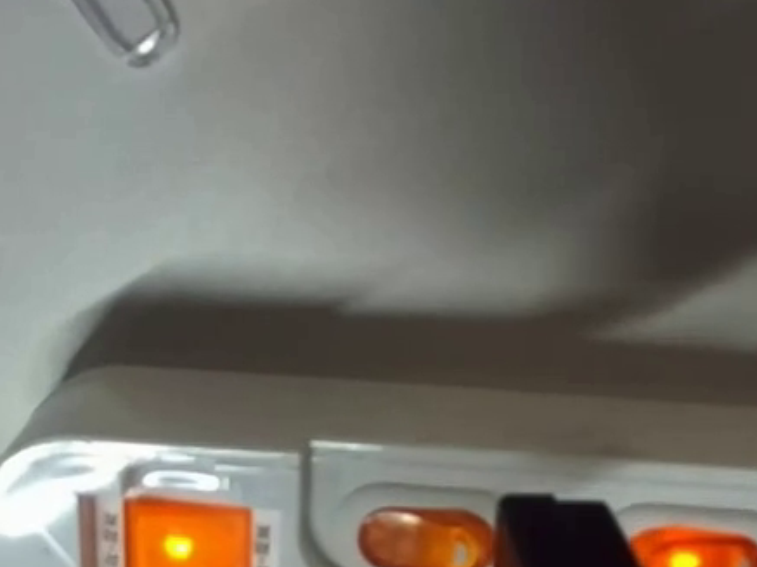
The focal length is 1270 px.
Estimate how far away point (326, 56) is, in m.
0.213
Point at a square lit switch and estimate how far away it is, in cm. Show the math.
Location: (189, 557)
Edges: (125, 554), (253, 554)
Size in the image = 253 − 125 = 128 px
Physical size ≈ 2.2 cm
Depth = focal length × physical size ÷ size in the image = 1270 × 2.2 ÷ 128 = 21.8 cm
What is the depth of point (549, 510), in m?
0.163
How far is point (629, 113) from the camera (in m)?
0.212
